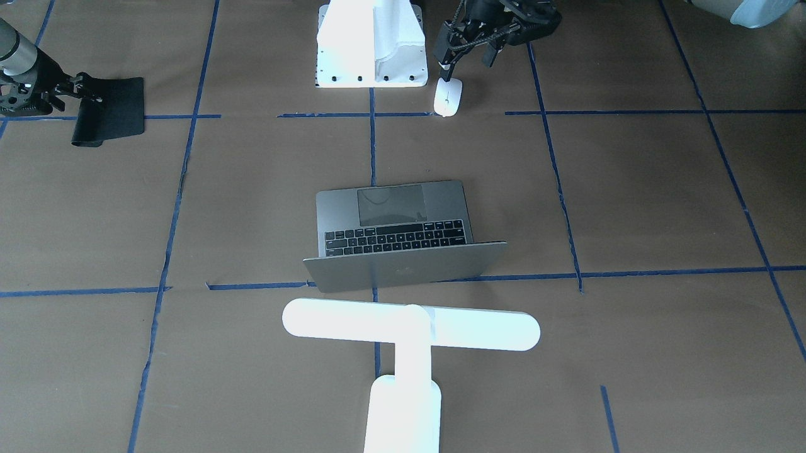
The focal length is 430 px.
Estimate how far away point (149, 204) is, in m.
0.883
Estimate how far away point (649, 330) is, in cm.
81.6
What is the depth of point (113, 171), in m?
0.911
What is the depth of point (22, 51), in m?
0.751
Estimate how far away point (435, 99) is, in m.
0.999
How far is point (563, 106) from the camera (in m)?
1.031
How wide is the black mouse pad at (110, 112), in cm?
14.2
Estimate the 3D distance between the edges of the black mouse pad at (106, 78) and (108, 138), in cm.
16.2
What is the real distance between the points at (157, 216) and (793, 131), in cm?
144.5
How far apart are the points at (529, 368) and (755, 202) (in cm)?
64.6
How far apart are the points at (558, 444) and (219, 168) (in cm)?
83.9
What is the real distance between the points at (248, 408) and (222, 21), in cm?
91.7
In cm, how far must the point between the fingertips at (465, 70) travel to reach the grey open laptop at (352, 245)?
38.1
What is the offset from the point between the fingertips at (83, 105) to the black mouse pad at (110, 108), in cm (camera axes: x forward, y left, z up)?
2.1, -4.5, -0.1
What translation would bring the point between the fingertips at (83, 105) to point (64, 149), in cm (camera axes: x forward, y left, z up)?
-2.4, 2.3, -10.1
